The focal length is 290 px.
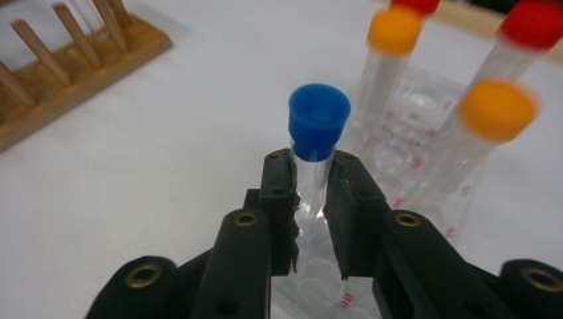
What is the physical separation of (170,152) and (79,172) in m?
0.070

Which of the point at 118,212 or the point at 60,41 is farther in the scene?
the point at 60,41

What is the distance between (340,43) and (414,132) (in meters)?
0.132

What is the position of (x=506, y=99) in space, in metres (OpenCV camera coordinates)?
(0.074, -0.020, 0.094)

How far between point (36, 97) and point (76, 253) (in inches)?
5.65

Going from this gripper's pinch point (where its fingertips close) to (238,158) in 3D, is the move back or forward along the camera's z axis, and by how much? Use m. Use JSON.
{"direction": "forward", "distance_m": 0.114}

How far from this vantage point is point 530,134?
9.35 inches

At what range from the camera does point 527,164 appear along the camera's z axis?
22.1 cm

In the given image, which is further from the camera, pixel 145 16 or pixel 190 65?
pixel 145 16

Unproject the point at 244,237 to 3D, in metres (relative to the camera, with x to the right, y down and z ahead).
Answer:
(-0.008, 0.017, 0.064)

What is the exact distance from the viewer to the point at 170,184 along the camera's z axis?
215 millimetres

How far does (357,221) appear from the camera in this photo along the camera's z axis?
75 millimetres

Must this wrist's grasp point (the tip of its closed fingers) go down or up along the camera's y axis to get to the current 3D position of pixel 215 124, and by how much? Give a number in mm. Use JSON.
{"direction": "up", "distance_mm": 36}

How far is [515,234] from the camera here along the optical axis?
191 millimetres

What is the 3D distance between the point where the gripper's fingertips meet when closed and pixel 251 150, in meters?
0.124

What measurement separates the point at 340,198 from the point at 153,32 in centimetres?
29.4

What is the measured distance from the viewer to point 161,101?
26.2cm

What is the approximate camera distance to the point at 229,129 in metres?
0.243

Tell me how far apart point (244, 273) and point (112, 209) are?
0.188 meters

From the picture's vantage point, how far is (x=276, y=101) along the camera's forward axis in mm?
260

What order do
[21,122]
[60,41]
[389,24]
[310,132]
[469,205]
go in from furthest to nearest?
[60,41] > [21,122] > [469,205] > [389,24] > [310,132]

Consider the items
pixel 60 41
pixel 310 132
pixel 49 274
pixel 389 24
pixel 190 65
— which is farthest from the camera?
pixel 60 41

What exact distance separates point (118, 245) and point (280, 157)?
155 mm

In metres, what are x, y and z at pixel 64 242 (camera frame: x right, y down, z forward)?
(-0.144, 0.056, 0.191)

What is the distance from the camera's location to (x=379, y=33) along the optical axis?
0.121 metres

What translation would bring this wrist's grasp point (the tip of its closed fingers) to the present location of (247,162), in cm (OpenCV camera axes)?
(-3.5, -0.4, 11.2)

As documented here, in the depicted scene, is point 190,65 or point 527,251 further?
point 190,65
